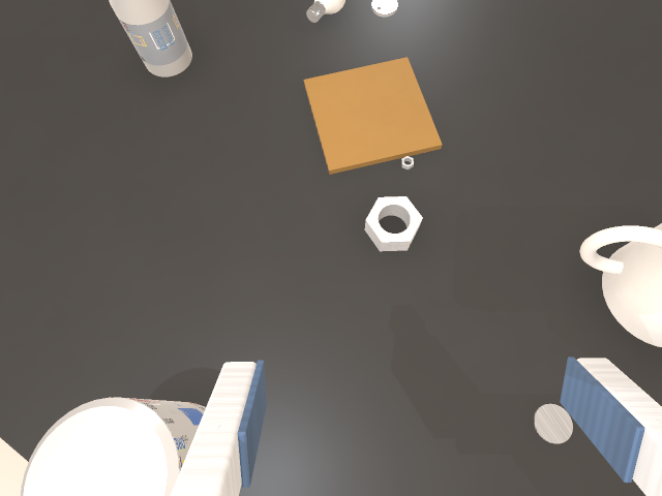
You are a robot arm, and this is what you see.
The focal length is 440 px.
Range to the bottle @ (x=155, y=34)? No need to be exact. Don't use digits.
thirty-eight centimetres
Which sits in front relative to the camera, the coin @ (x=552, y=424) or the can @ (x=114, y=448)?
the can
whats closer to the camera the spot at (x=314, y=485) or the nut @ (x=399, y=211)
the spot at (x=314, y=485)
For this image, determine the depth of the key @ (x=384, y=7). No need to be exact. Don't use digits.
forty-four centimetres
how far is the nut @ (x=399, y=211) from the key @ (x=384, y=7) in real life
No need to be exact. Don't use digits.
twenty-three centimetres
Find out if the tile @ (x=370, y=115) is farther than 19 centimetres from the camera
yes
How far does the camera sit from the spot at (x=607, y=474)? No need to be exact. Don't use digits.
twenty-nine centimetres
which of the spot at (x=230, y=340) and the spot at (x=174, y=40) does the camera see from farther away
the spot at (x=174, y=40)
